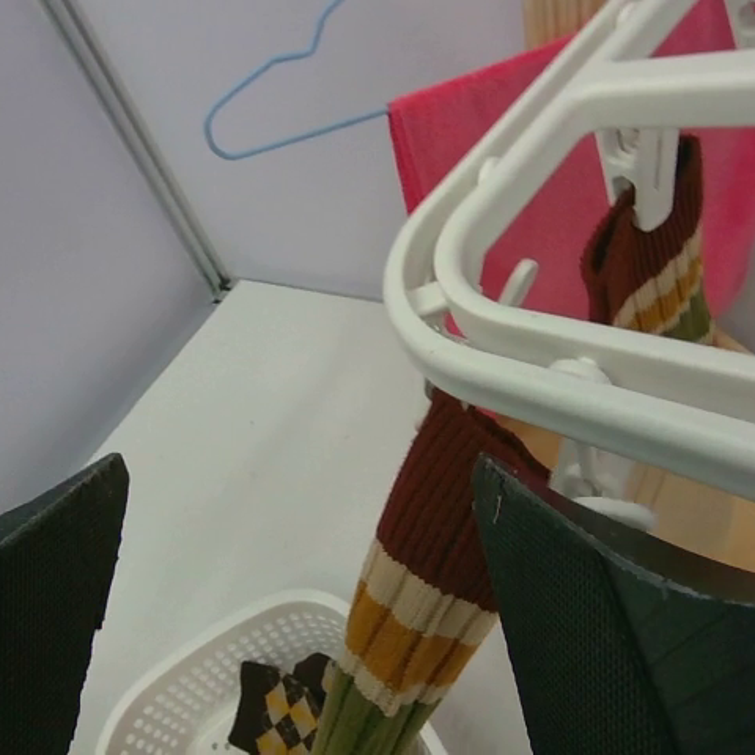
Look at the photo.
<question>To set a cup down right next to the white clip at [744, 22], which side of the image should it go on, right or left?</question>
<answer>Right.</answer>
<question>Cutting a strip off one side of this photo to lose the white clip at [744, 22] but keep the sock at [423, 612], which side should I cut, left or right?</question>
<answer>Right.</answer>
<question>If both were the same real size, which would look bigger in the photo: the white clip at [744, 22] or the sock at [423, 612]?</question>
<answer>The sock.</answer>
